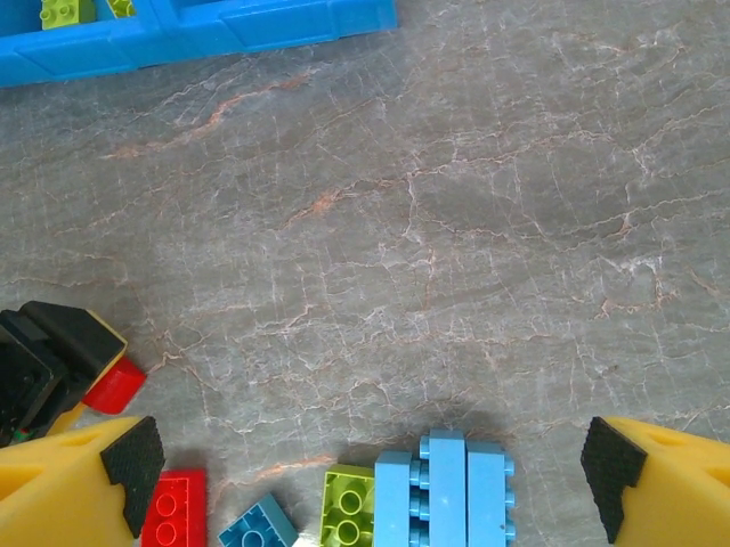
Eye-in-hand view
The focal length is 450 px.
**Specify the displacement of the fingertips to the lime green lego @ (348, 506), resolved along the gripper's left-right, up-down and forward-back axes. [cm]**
left by 1.3, then down by 16.0, then forward by 10.0

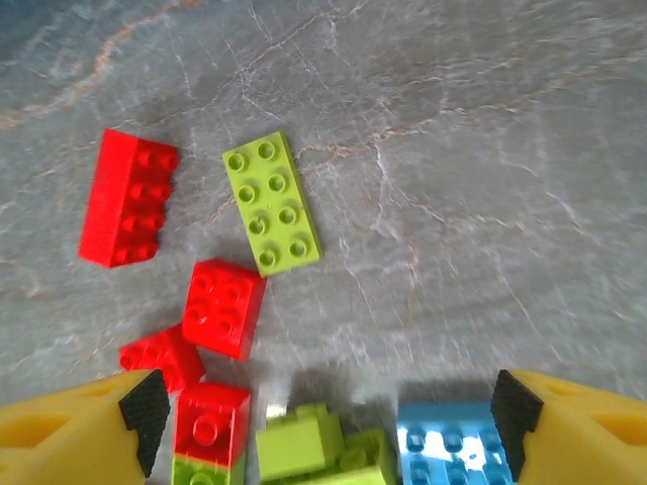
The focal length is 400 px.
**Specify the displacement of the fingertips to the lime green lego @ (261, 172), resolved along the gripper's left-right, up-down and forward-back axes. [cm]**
left by 3.2, then up by 1.9, then forward by 11.6

